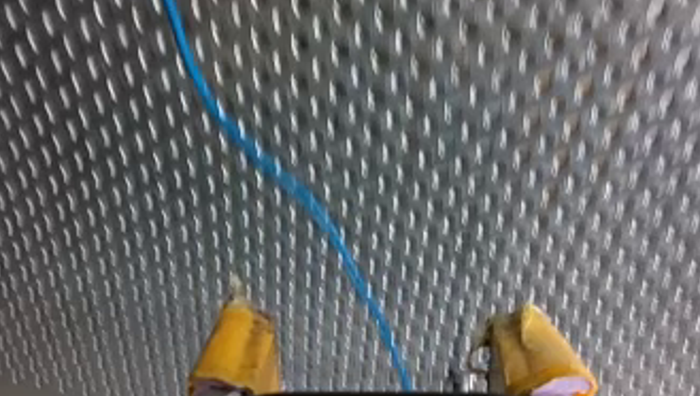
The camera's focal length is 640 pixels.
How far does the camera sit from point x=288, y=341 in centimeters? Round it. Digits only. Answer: 45
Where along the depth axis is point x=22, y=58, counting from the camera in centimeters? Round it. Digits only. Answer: 36
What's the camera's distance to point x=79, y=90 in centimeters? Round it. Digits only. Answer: 36
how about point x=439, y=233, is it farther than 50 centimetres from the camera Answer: no
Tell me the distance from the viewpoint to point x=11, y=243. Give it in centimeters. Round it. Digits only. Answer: 44
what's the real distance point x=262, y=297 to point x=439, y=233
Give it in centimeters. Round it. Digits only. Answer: 13
